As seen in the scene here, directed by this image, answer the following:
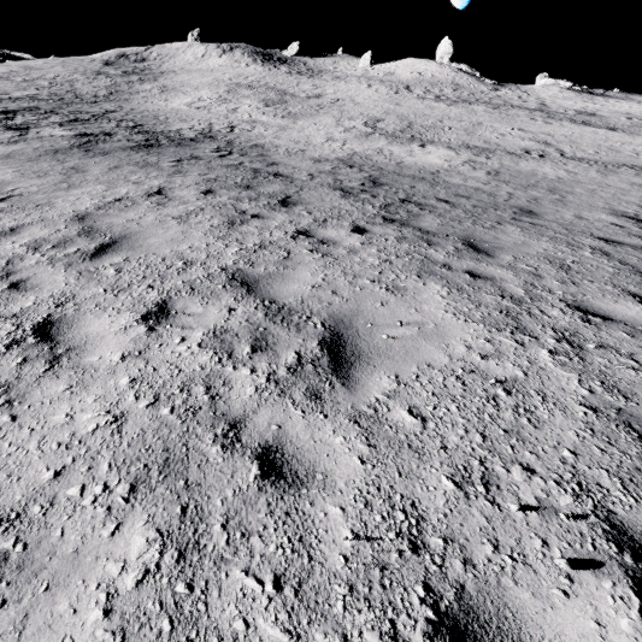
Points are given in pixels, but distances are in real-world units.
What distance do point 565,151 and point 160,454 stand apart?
24745 millimetres

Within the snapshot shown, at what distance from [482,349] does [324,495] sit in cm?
219

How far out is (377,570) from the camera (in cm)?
193

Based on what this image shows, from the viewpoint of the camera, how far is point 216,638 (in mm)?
1640

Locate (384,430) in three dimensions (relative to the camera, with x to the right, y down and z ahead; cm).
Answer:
(44, 77, 275)

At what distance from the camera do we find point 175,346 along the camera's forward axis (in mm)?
3478

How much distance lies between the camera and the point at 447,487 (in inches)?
93.5

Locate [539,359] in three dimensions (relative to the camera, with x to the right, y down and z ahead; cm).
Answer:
(195, 35, 361)

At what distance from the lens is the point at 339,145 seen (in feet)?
66.2

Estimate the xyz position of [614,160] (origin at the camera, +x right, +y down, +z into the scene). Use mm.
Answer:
(13829, -7572, 19141)

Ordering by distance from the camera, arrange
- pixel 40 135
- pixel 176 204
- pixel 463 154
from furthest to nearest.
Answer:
pixel 463 154
pixel 40 135
pixel 176 204

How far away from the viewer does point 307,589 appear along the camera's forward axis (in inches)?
72.3

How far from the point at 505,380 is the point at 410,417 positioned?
1.00m

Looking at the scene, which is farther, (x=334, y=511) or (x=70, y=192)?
(x=70, y=192)

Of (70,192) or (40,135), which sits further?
(40,135)

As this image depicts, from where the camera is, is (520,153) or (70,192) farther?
(520,153)

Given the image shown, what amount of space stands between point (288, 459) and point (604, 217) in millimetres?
10629

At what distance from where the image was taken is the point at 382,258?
572 cm

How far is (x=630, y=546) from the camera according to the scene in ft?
6.98

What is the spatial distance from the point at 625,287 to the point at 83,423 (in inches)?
255

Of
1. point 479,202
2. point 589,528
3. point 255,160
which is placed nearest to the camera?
point 589,528

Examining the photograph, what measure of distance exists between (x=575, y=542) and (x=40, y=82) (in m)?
53.4

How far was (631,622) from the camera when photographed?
1.82m
